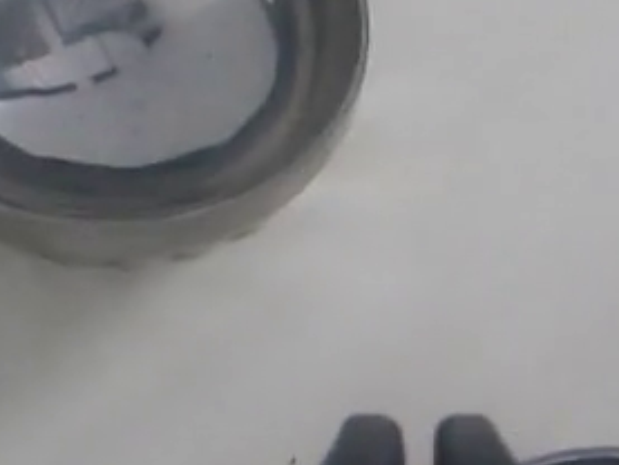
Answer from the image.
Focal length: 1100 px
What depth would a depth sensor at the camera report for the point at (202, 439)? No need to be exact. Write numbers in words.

three hundred thirty-two millimetres

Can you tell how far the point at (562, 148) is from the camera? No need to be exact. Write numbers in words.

three hundred eighty-nine millimetres

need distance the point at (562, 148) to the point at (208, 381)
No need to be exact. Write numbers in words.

one hundred fifty-one millimetres

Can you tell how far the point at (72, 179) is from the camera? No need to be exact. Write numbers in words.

three hundred thirty-three millimetres

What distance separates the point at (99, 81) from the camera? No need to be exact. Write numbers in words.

three hundred sixty millimetres

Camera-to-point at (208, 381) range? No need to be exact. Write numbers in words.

three hundred forty-one millimetres

